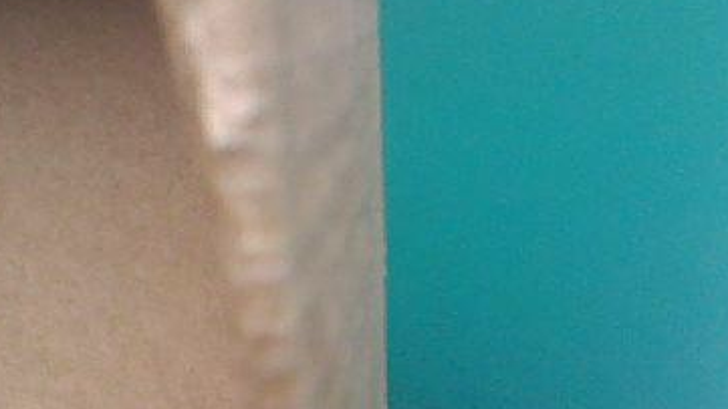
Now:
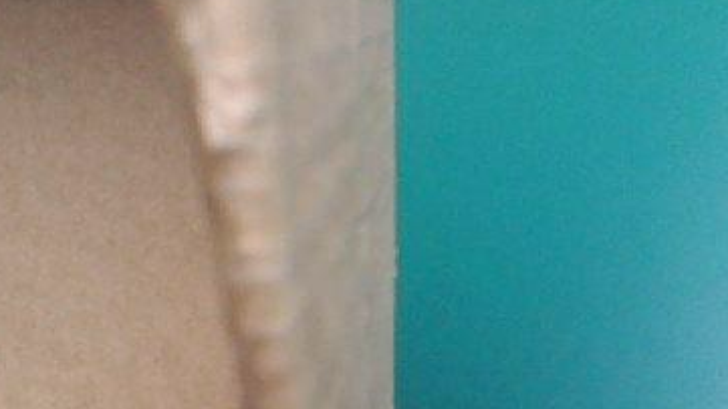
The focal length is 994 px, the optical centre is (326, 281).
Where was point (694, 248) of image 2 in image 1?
[604, 258]
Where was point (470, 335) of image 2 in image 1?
[458, 334]
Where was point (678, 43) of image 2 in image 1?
[585, 121]
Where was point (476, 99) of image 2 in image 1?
[452, 173]
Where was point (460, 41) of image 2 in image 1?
[439, 134]
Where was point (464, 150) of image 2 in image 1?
[446, 208]
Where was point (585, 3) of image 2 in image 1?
[522, 100]
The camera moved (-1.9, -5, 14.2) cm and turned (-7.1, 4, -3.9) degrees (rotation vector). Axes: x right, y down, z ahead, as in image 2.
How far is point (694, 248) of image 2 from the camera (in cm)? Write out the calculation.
In image 1: (604, 258)
Lens distortion: small
With the camera's turn undone = (604, 258) rotated by (7.1, -4, 3.9) degrees = (538, 152)
Disparity in x = 538 − 694 = -156 px
Pixels from centre = 538 − 326 = 212 px
Depth = (focal length × move right − pixels from centre × move ahead) ÷ disparity = (994 × (-1.9) − 212 × 14.2) ÷ (-156) = (-1888.6 − 3010.4) ÷ (-156) = -4899 ÷ (-156) = 31.4 cm
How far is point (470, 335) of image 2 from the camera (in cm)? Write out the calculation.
In image 1: (458, 334)
Lens distortion: small
With the camera's turn undone = (458, 334) rotated by (7.1, -4, 3.9) degrees = (388, 217)
Disparity in y = 217 − 335 = -118 px
Pixels from centre = 217 − 281 = -64 px
Depth = (focal length × move down − pixels from centre × move ahead) ÷ disparity = (994 × (-5) − (-64) × 14.2) ÷ (-118) = (-4970 − (-908.8)) ÷ (-118) = -4061.2 ÷ (-118) = 34.4 cm
